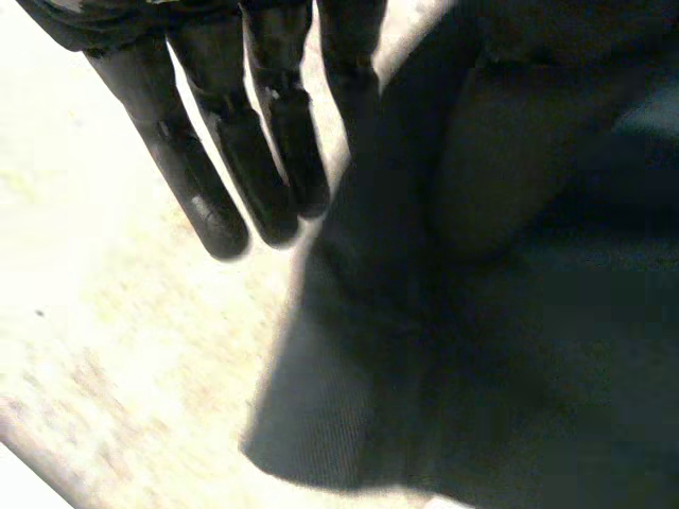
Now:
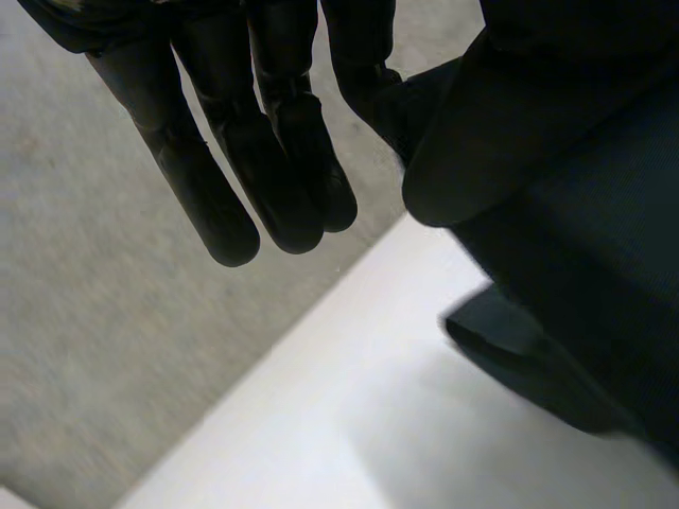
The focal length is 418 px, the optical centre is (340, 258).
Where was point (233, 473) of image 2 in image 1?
out of view
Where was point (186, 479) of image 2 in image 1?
out of view
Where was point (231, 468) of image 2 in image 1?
out of view
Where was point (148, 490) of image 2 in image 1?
out of view
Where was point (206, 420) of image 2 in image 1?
out of view
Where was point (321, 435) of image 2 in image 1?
out of view
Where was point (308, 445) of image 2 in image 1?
out of view
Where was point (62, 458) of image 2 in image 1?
out of view
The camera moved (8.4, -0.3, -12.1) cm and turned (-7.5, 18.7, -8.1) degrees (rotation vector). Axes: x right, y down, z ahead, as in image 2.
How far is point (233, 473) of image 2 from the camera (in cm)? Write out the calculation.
Match in image 1: out of view, so can't triangulate
Depth ≈ 45.5 cm
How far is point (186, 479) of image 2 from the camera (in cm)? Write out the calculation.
Match in image 1: out of view, so can't triangulate
Depth ≈ 50.6 cm
